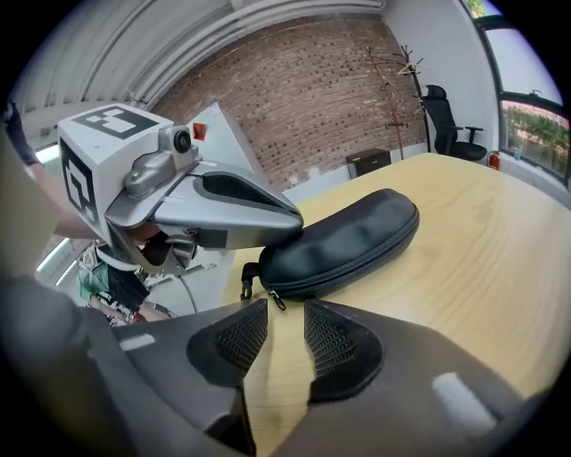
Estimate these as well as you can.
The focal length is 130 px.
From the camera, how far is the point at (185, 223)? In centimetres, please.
About 8.6 centimetres from the camera.
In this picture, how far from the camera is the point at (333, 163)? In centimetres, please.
The point at (333, 163) sits about 159.7 centimetres away.
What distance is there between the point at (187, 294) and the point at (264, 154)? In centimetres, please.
I'd say 218.1 centimetres.
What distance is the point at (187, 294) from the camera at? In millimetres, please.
1577 millimetres, roughly.
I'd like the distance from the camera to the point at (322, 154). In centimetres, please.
Looks like 153.7 centimetres.
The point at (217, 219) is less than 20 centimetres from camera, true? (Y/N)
Y
